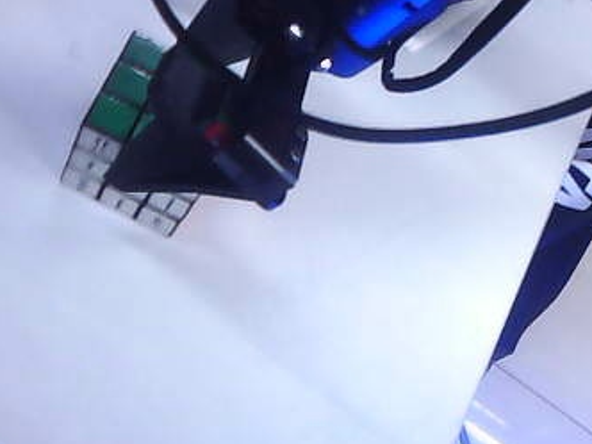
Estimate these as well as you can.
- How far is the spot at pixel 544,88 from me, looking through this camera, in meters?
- That's 0.540 m.
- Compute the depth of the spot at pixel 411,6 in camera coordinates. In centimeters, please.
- It's about 26.1 cm away.
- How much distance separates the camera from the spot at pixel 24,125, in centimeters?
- Its depth is about 37.7 cm.
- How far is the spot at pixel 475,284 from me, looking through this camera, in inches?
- Roughly 17.6 in.
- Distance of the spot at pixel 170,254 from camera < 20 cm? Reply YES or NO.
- NO.
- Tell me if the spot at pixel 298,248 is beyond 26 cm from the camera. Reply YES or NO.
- YES.
